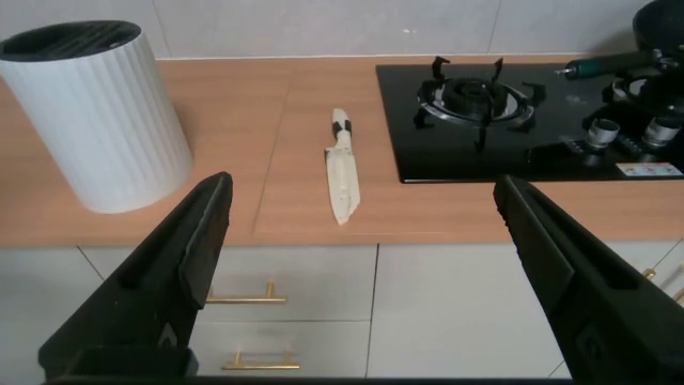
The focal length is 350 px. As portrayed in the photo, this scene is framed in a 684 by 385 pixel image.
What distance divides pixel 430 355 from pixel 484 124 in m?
0.488

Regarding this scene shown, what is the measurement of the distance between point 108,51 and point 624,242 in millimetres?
638

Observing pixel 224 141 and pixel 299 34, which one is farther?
pixel 299 34

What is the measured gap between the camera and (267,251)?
0.462 meters

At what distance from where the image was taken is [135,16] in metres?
0.806

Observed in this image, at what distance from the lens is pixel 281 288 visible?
0.527 metres

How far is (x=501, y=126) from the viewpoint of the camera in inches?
23.74

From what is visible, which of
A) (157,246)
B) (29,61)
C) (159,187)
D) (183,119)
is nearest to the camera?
(157,246)

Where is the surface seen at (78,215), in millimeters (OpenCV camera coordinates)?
(-336, 31, 445)

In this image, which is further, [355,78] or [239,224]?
[355,78]

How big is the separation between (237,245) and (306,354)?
39.6cm

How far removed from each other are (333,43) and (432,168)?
1.622 feet

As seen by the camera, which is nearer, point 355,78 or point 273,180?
point 273,180

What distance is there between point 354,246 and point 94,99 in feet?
1.090

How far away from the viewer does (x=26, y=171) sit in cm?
51.8

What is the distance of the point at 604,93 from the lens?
675 millimetres

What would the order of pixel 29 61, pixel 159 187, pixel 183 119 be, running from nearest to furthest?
pixel 29 61, pixel 159 187, pixel 183 119

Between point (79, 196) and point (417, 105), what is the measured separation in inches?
21.69

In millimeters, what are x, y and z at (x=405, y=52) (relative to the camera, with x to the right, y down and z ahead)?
(164, -348, 876)

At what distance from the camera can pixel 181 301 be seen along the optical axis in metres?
0.085

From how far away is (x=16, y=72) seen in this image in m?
0.318

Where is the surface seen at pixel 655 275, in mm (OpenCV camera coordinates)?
(457, 122, 501)

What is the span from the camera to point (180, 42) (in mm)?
847
